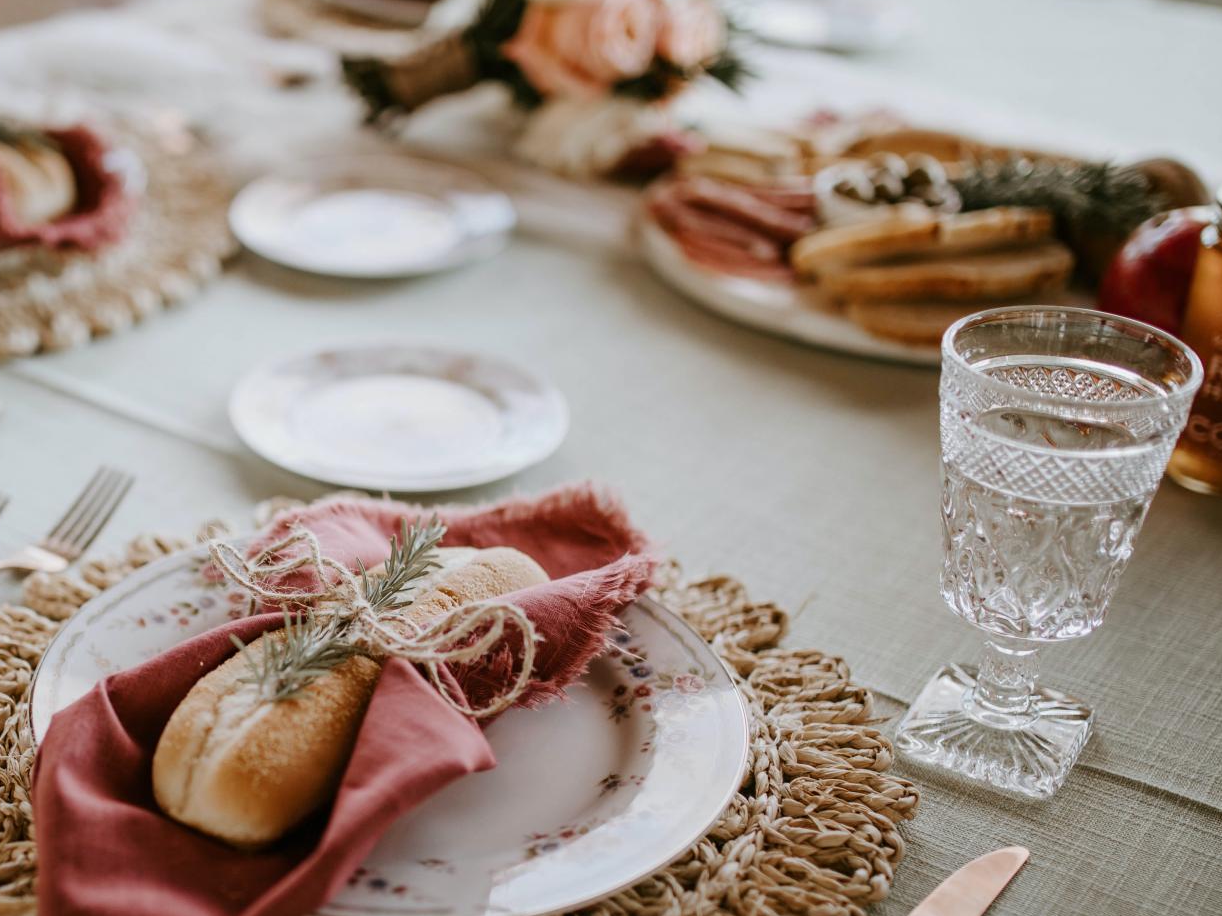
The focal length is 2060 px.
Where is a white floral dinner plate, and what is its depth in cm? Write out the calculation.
Position in the image: (498, 818)
Endpoints: (36, 668), (720, 812)
Span in the image = √((720 − 36)² + (812 − 668)²) = 699 px
Real span ≈ 25.5 cm
Depth = focal length × real span / span in the image = 2060 × 25.5 / 699 = 75.2 cm
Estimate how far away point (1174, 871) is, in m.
0.755
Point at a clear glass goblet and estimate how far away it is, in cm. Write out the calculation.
Position in the image: (1038, 522)
Endpoints: (982, 782), (1082, 314)
Span in the image = √((1082 − 982)² + (782 − 314)²) = 479 px
Real span ≈ 18.3 cm
Depth = focal length × real span / span in the image = 2060 × 18.3 / 479 = 78.7 cm
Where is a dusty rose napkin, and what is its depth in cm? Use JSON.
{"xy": [392, 768], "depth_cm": 68.8}
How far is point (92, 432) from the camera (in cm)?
104.7
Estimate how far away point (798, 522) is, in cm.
97.6
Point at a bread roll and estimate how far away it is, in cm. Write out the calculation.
Position in the image: (298, 732)
Endpoints: (166, 812), (526, 556)
Span in the image = √((526 − 166)² + (812 − 556)²) = 442 px
Real span ≈ 15.0 cm
Depth = focal length × real span / span in the image = 2060 × 15.0 / 442 = 69.9 cm
